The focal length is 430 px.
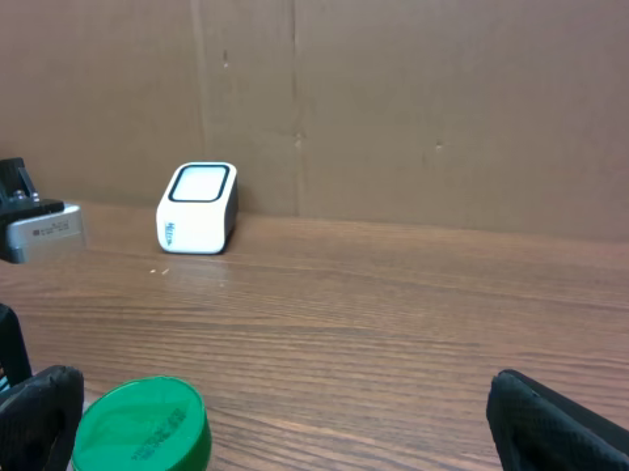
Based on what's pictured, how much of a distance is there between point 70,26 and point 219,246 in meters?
0.421

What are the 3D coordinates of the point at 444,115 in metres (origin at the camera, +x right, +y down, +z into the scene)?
(0.166, -0.154, 0.554)

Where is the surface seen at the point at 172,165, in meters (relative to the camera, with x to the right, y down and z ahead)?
(-0.231, -0.114, 0.674)

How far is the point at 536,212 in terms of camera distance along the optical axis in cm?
58.0

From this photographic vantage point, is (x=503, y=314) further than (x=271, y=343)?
Yes

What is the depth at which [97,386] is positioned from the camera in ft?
1.106

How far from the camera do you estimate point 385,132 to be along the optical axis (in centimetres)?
57.8

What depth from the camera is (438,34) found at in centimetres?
51.7

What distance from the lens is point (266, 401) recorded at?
12.90 inches

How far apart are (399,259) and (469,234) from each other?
13.0 cm

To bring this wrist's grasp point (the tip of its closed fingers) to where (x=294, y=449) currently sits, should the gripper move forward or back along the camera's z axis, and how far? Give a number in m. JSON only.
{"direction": "forward", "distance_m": 0.196}

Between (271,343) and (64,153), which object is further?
(64,153)

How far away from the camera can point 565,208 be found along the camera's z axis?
1.870 ft

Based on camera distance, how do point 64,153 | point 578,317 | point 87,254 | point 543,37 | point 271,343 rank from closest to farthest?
point 271,343, point 578,317, point 543,37, point 87,254, point 64,153

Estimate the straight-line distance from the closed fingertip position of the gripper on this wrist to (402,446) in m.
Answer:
0.237

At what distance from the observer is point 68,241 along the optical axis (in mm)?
233

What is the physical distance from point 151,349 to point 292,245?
0.242m

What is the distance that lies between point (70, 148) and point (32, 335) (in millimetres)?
426

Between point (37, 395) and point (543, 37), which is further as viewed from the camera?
point (543, 37)

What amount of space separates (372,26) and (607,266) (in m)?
0.400

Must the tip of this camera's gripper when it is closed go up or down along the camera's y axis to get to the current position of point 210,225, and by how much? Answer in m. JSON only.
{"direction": "up", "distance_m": 0.047}

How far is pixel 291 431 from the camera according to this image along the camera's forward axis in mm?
303

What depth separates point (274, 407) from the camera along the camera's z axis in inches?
12.70

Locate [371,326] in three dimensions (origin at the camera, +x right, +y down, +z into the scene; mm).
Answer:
(54, 87, 411)

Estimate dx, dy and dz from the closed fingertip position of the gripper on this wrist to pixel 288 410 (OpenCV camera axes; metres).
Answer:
(-0.013, 0.098, 0.225)

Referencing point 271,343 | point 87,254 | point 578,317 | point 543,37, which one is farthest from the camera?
point 87,254

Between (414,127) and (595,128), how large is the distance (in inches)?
8.20
